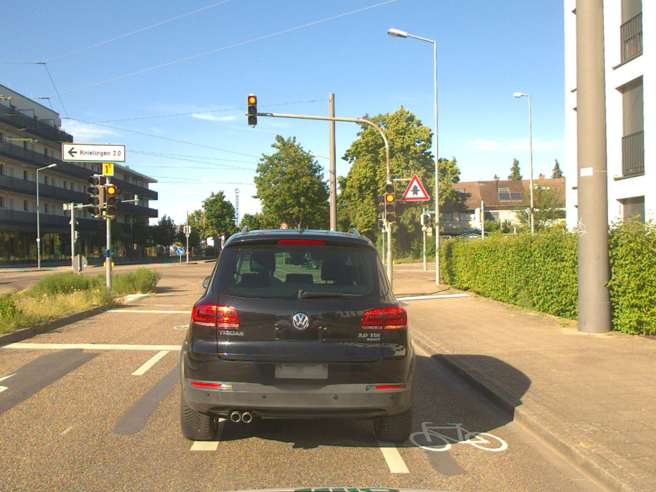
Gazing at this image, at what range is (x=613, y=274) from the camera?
36.2ft

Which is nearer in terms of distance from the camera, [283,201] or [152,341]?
[152,341]

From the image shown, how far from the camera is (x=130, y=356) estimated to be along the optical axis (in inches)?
368

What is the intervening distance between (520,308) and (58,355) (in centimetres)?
1005

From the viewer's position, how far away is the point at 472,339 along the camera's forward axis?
1046 cm

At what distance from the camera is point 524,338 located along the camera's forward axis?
10347 mm

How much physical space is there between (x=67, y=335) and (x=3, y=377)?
3.65 m

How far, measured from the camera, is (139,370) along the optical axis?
26.6 feet

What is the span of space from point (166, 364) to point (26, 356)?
210cm

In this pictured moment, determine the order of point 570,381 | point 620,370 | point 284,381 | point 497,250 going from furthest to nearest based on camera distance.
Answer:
point 497,250 > point 620,370 > point 570,381 > point 284,381

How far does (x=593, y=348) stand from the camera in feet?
30.4

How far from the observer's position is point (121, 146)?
19225mm

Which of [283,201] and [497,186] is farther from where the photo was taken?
[497,186]

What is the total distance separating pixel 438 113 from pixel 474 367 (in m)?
16.8

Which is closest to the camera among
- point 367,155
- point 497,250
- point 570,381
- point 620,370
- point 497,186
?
point 570,381

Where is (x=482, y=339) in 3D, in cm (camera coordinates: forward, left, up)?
(1043, -242, -139)

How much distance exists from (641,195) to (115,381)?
14.4 metres

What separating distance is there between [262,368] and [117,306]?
12.7 m

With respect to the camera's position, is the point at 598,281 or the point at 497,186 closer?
the point at 598,281

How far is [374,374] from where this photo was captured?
4661mm

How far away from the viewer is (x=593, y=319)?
35.6 feet

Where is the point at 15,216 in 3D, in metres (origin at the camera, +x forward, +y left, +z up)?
(64.01, 30.56, 2.74)

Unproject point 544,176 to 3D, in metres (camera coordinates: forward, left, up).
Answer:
(77.20, -25.01, 7.67)
